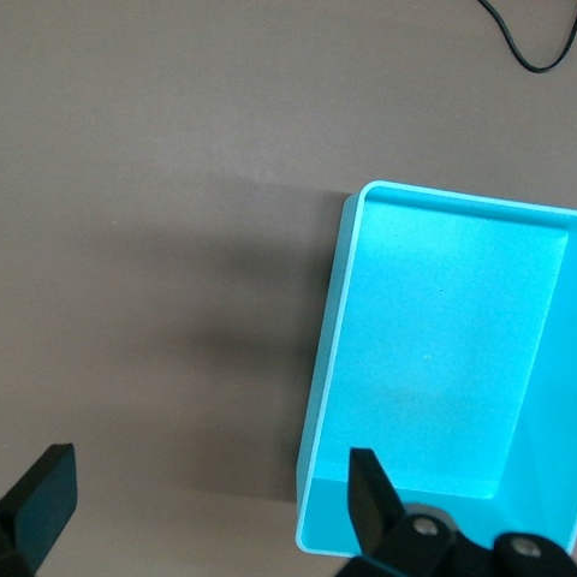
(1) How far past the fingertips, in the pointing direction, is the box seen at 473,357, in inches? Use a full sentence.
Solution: Ignoring sideways offset, the box seen at 473,357 is ahead of the fingertips along the tool axis by 11.9 inches.
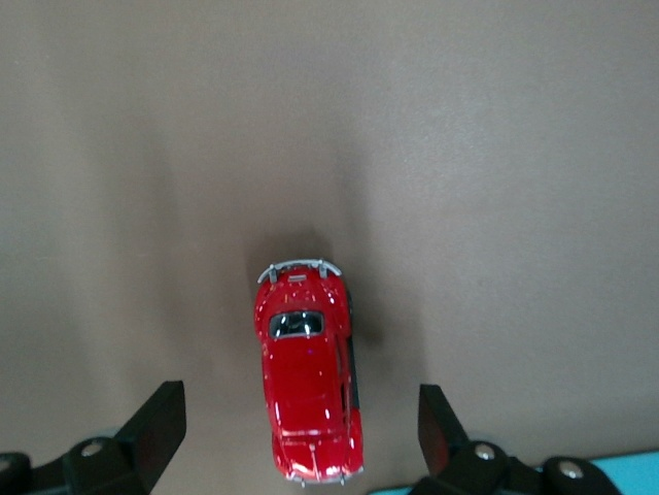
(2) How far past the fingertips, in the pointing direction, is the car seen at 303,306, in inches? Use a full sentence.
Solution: Ignoring sideways offset, the car seen at 303,306 is ahead of the fingertips along the tool axis by 0.5 inches.
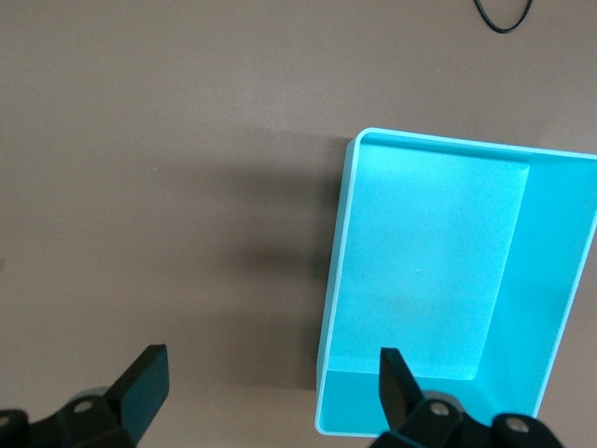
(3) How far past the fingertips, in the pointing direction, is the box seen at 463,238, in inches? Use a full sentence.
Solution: Ignoring sideways offset, the box seen at 463,238 is ahead of the fingertips along the tool axis by 11.1 inches.
